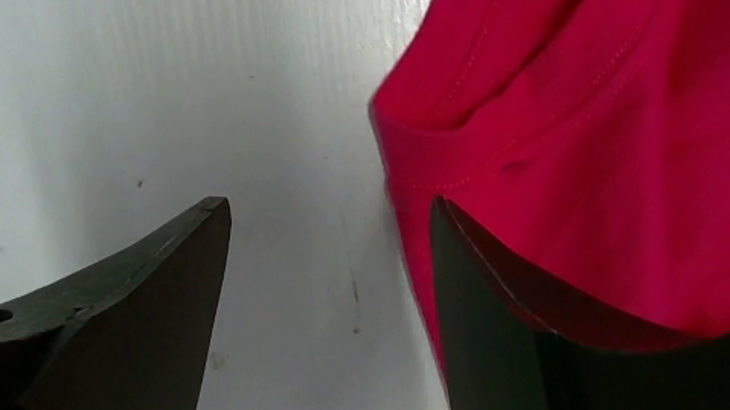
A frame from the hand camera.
Right or left — which way should the gripper go to back away from the fabric @ [621, 104]?
left
Picture the gripper moving 2 centimeters forward the way it points: would its fingertips end up short of the fabric @ [621, 104]? Yes or no?
yes
